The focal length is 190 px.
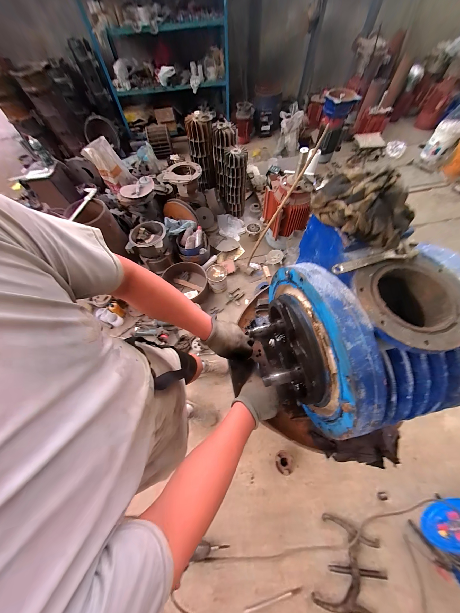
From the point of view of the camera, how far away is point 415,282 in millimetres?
330

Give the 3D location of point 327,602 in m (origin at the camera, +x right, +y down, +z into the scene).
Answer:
(0.519, 1.576, 1.032)

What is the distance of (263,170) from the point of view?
231.1 centimetres

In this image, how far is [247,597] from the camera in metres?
1.046

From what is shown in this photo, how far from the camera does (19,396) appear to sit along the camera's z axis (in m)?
0.171

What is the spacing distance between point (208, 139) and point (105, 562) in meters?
2.528

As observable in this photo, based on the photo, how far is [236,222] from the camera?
2.193 metres

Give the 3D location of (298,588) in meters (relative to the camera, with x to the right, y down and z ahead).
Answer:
(0.376, 1.543, 1.061)

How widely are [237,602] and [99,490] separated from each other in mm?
1609

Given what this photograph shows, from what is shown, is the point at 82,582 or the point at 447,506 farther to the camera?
the point at 447,506

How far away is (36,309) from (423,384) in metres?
0.530

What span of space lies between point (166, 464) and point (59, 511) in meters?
0.383

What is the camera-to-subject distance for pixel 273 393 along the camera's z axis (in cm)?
49.2

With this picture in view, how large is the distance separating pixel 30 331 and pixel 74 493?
0.168m

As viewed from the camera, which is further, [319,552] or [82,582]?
[319,552]

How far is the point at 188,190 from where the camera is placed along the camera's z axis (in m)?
1.887

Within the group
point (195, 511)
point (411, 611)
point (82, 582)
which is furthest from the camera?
point (411, 611)

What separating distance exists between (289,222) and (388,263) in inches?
60.60

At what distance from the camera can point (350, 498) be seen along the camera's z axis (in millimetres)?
1213

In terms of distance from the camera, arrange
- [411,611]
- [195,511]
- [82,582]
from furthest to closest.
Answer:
[411,611] > [195,511] > [82,582]

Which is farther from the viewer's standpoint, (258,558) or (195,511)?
(258,558)

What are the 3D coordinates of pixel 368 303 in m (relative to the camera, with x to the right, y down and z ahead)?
(0.205, -0.005, 0.288)

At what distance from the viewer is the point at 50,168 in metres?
1.776
